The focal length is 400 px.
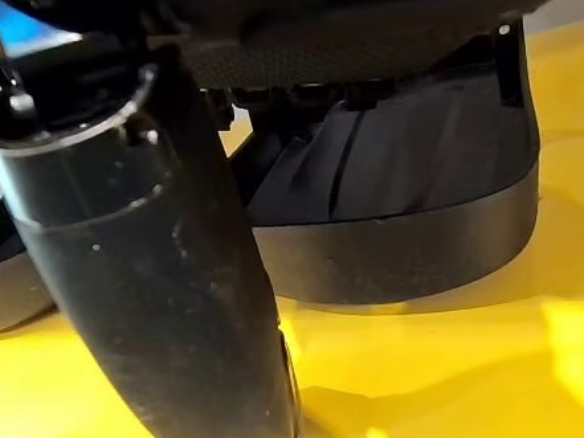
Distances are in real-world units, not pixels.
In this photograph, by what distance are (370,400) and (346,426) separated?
0.037 feet

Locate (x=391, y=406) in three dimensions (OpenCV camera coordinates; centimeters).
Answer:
(3.0, 5.8, 12.2)

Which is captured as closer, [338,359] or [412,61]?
[412,61]

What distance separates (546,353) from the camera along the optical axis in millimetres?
125

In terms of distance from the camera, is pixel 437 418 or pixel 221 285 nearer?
pixel 221 285

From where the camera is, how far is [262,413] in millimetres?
72

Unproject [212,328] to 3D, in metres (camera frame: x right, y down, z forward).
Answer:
(-0.013, 0.017, 0.062)

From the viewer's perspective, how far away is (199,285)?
0.192 feet

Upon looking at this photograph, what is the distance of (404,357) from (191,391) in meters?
0.09

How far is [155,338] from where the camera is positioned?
0.198 ft

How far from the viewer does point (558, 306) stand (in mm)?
136

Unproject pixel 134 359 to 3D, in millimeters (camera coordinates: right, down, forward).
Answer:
(-25, 22, 62)

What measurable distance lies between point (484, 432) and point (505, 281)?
0.195ft

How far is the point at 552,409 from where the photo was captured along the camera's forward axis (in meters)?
0.11

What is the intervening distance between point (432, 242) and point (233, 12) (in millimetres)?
107

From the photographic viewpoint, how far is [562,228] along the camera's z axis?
0.17 meters

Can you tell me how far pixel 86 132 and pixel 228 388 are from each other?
0.153 ft

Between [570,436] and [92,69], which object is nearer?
[92,69]

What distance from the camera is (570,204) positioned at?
0.590ft

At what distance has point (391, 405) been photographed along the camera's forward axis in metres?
0.12
